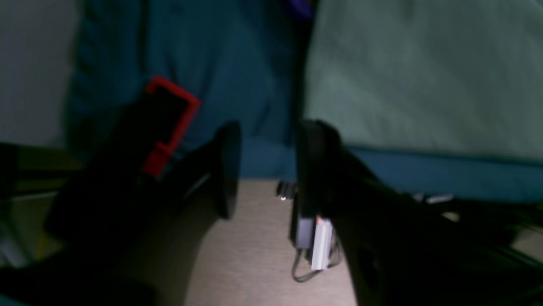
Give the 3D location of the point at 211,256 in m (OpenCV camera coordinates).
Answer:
(-0.252, 0.397, 0.904)

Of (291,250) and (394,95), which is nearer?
(394,95)

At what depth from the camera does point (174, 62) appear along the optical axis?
14.6 cm

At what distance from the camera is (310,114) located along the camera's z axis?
15.4 centimetres

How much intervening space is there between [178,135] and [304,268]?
96.2 centimetres

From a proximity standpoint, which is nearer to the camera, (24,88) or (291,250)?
(24,88)

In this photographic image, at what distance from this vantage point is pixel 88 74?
14.1 centimetres

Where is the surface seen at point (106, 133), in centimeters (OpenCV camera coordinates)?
(-10.7, -1.4, 14.5)

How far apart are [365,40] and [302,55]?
0.04 meters

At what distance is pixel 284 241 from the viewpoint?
93.5 centimetres

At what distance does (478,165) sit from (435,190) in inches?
1.46

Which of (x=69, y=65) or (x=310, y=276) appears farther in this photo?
(x=310, y=276)

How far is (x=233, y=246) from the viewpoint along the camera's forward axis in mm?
910

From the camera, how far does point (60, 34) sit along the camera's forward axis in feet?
0.45

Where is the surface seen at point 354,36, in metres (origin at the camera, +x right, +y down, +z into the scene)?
(0.051, -0.078, 0.151)

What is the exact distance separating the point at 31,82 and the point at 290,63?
16.2 cm

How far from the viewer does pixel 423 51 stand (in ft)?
0.51

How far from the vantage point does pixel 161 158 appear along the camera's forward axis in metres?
0.15

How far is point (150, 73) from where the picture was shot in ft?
0.48

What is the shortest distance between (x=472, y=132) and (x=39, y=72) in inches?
11.42

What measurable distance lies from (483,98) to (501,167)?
5.4 cm
